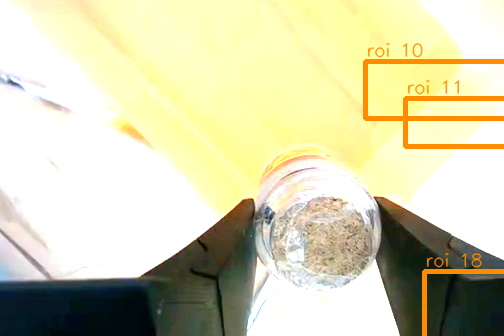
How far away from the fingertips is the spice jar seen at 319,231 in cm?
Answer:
2.1 cm
